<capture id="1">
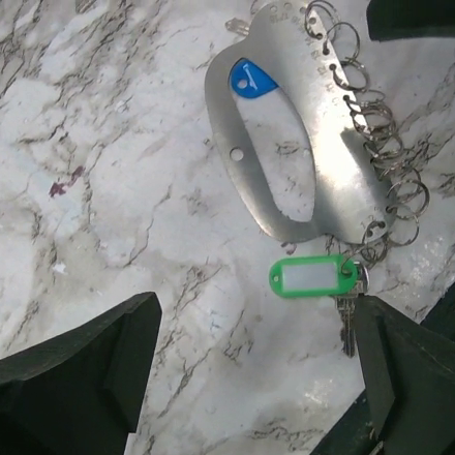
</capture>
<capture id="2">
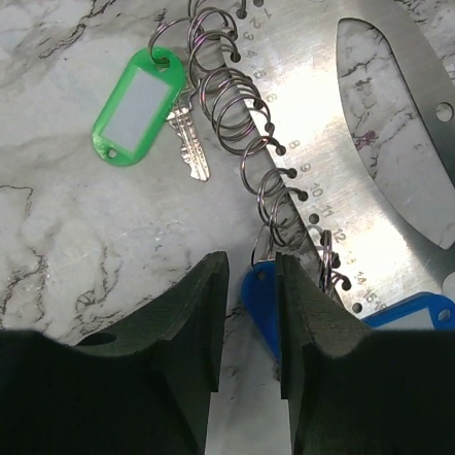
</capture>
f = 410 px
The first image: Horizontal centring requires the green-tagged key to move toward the left.
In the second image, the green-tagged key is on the left.
